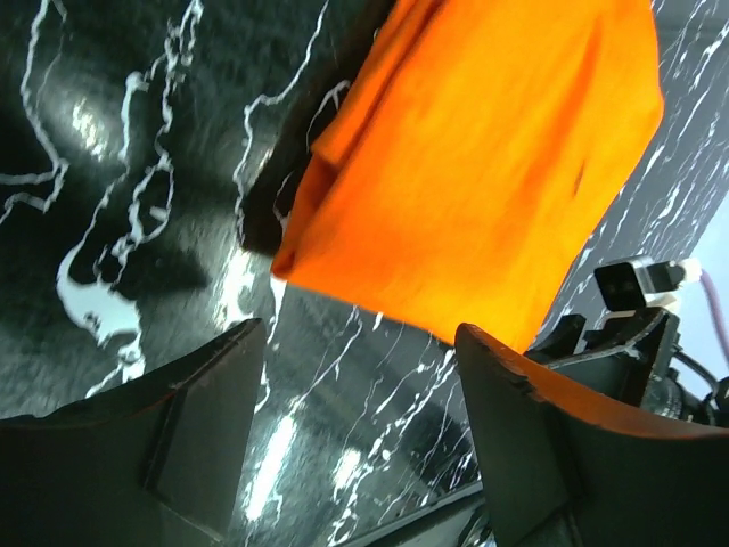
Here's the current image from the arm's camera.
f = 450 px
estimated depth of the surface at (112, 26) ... 10.6cm
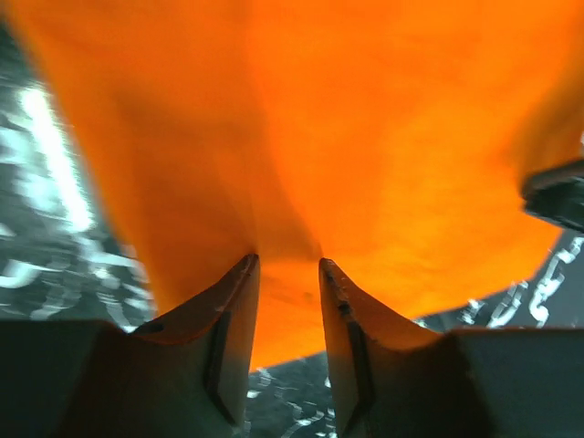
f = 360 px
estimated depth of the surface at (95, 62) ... 9.4cm
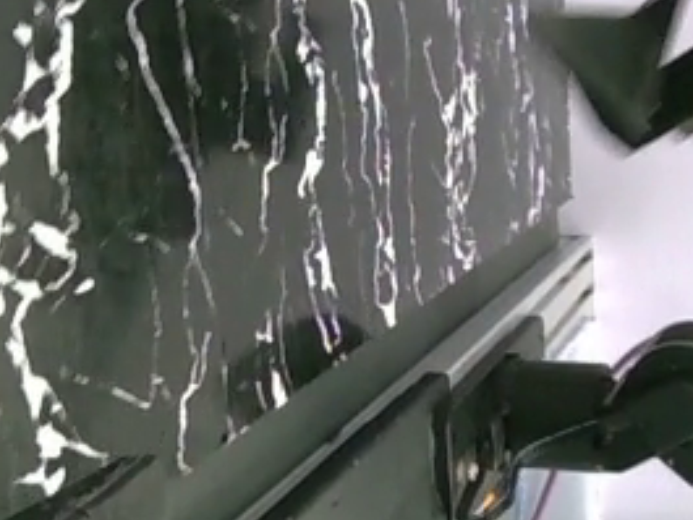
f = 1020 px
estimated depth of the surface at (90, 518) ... 11.8cm
